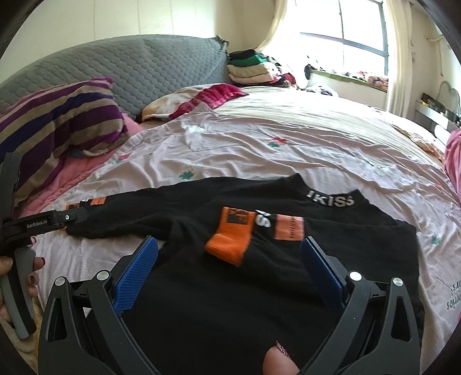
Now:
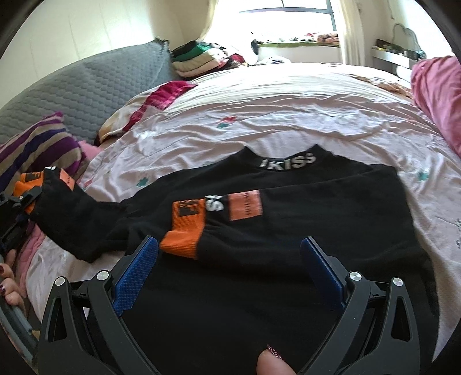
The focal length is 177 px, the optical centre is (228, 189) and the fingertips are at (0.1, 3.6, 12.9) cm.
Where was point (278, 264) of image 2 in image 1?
[311, 285]
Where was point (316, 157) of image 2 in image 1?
[354, 201]
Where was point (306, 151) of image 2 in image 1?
[348, 194]
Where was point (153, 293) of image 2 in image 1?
[180, 292]
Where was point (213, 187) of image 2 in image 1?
[261, 203]
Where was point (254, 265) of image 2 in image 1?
[291, 282]
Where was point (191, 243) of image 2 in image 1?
[237, 250]
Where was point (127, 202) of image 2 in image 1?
[166, 190]
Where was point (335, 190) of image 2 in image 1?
[363, 235]
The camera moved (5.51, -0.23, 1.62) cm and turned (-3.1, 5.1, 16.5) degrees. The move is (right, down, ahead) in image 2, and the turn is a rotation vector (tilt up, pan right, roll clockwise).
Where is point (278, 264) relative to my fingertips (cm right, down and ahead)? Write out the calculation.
In image 1: (311, 285)
Lens distortion: too large to triangulate
Depth ≈ 15.9 cm
Right of the camera ≈ 4.9 cm
Down from the camera ≈ 7.4 cm
Offset = (right, down, depth) - fingertips = (4.9, 7.4, 15.9) - (0.1, 3.6, 12.9) = (4.8, 3.8, 3.0) cm
Between the fingers? no
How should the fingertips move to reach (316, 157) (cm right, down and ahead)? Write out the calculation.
In image 1: (354, 201)
Lens distortion: too large to triangulate
Depth ≈ 26.6 cm
Right of the camera ≈ 14.5 cm
Down from the camera ≈ -5.3 cm
Offset = (right, down, depth) - fingertips = (14.5, -5.3, 26.6) - (0.1, 3.6, 12.9) = (14.4, -8.9, 13.7) cm
Between the fingers? no
